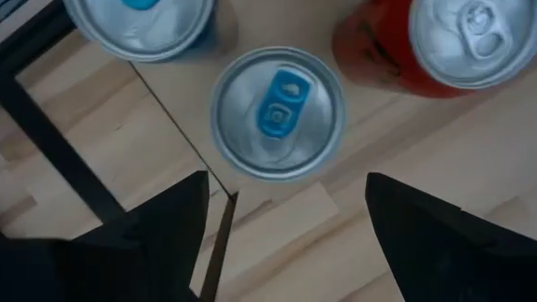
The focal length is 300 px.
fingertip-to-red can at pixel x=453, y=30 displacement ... right: 61mm / up: 54mm / forward: 27mm
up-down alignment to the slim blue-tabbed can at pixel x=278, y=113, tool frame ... up: 25mm
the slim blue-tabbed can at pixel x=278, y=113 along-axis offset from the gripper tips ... 12mm
